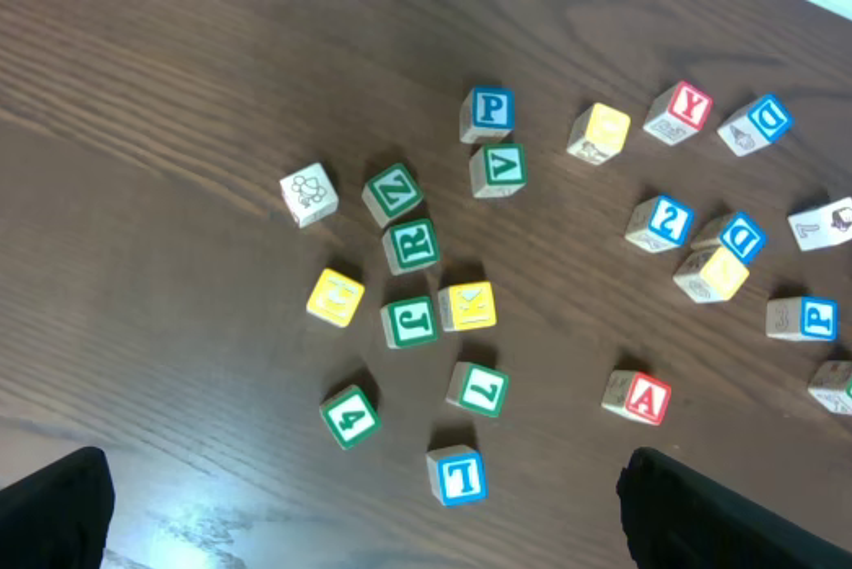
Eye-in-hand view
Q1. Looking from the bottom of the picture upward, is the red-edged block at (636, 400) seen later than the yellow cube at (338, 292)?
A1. No

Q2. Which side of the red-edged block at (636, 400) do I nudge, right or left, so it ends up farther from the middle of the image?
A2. Left

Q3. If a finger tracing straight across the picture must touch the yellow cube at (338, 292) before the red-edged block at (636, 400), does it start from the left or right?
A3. Left

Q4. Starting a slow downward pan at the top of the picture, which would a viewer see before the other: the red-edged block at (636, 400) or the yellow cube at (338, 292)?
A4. The yellow cube

